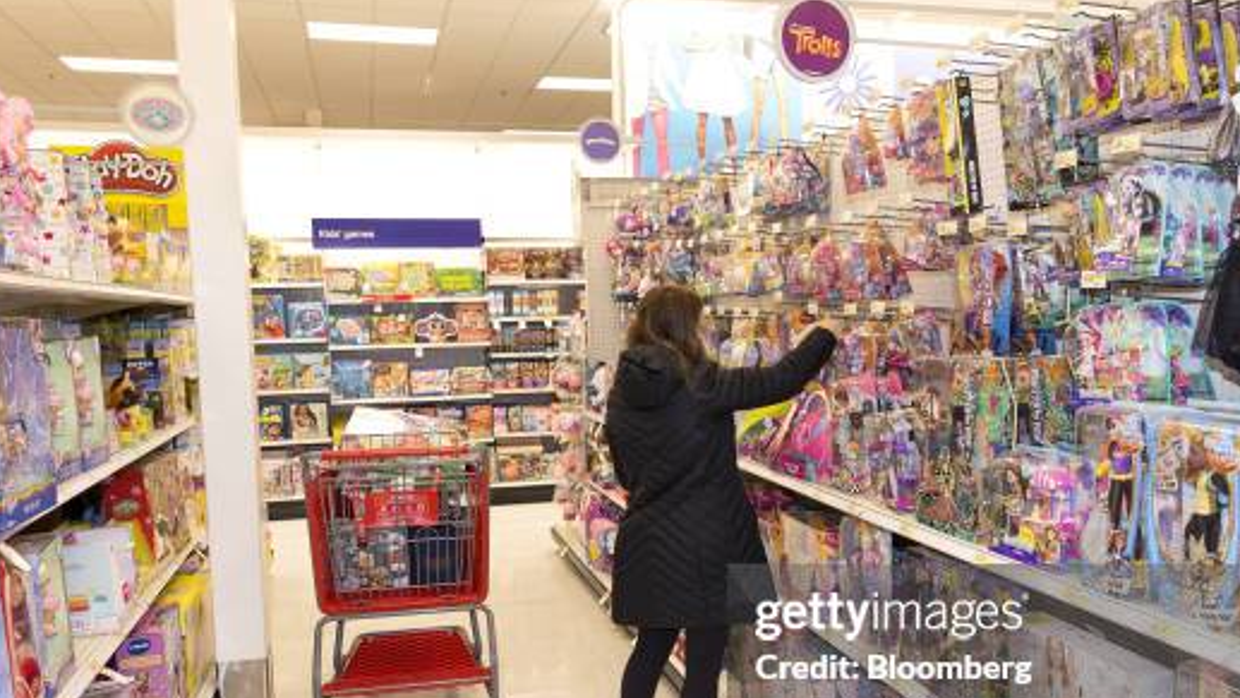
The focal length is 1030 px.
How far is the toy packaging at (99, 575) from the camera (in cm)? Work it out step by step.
Endpoints: (100, 526), (100, 635)
Real size ≈ 29.5 cm
Size in the image = 635 - 526 = 109 px
Depth = focal length · real size / size in the image = 1030 · 29.5 / 109 = 278.8 cm
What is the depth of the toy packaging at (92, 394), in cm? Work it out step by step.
Endpoints: (83, 335), (97, 465)
Real size ≈ 35.1 cm
Size in the image = √((97 - 83)² + (465 - 335)²) = 131 px
Depth = focal length · real size / size in the image = 1030 · 35.1 / 131 = 276.0 cm
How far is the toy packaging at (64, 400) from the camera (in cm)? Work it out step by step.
Endpoints: (57, 338), (69, 477)
Real size ≈ 33.9 cm
Size in the image = √((69 - 57)² + (477 - 338)²) = 140 px
Depth = focal length · real size / size in the image = 1030 · 33.9 / 140 = 249.4 cm
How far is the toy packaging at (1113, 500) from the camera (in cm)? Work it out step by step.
Endpoints: (1113, 403), (1117, 575)
Real size ≈ 28.5 cm
Size in the image = √((1117 - 1113)² + (575 - 403)²) = 172 px
Depth = focal length · real size / size in the image = 1030 · 28.5 / 172 = 170.7 cm
